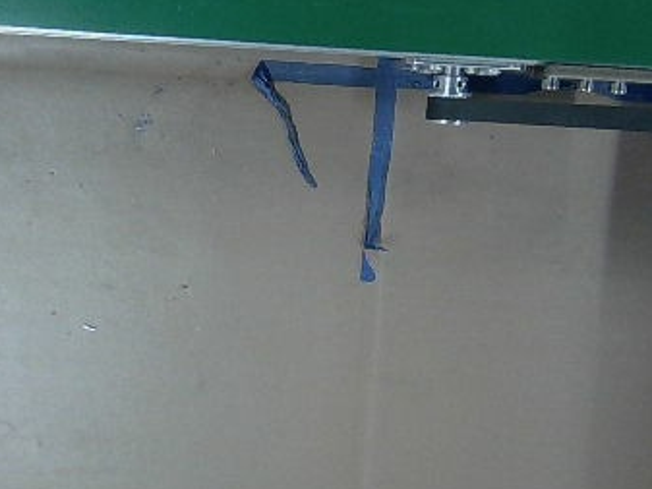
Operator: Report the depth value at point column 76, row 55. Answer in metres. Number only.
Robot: 0.435
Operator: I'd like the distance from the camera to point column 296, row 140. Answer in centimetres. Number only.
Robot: 44.5
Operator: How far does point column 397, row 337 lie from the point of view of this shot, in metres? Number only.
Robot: 0.461
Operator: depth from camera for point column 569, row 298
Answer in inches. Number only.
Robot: 18.1
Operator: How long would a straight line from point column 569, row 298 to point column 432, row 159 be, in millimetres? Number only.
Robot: 100
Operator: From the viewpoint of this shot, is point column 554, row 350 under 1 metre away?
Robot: Yes
